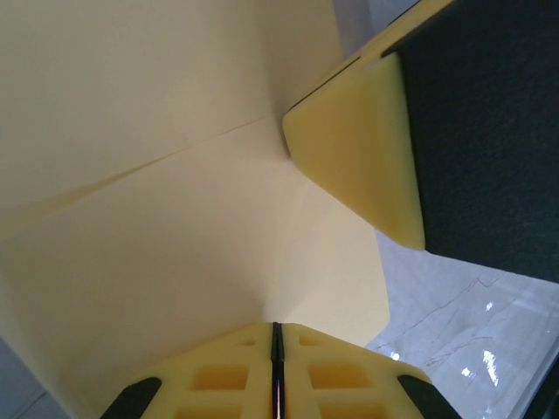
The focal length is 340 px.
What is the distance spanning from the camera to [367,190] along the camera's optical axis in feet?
0.205

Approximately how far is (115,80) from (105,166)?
1.6 centimetres

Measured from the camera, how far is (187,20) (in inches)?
2.67

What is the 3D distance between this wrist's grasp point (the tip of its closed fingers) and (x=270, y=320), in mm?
6

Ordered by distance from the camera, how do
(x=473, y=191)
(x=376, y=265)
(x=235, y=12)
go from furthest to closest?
1. (x=376, y=265)
2. (x=235, y=12)
3. (x=473, y=191)

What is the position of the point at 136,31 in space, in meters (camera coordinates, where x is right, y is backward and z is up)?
(-0.026, -0.063, 0.033)

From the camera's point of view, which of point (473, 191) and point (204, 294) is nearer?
point (473, 191)

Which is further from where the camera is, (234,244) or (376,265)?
(376,265)

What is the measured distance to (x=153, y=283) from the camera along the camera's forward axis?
0.075 m

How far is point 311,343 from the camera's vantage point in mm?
77

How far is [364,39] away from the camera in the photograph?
9.6 cm

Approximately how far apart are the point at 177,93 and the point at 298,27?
1.39 inches

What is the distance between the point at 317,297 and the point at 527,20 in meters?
0.086

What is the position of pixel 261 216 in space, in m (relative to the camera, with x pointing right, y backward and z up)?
(-0.003, -0.088, -0.002)

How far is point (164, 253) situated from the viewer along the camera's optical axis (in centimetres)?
7.5

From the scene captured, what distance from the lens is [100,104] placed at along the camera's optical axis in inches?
2.45

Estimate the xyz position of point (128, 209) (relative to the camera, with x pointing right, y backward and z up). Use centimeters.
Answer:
(-2.9, -6.9, 0.0)

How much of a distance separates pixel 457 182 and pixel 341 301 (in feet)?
0.241

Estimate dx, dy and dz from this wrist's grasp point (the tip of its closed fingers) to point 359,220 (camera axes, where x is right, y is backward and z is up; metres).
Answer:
(0.027, -0.018, 0.032)

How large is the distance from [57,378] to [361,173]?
7.2 cm

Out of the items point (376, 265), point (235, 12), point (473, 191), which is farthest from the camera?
point (376, 265)

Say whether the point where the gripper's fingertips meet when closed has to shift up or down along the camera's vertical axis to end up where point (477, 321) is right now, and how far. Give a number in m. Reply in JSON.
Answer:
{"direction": "down", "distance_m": 0.025}

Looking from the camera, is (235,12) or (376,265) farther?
(376,265)

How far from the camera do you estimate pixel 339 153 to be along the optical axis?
6.5cm

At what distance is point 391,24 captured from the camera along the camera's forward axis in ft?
0.260

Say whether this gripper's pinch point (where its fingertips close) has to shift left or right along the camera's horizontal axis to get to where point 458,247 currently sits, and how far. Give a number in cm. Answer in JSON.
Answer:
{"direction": "right", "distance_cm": 2.9}
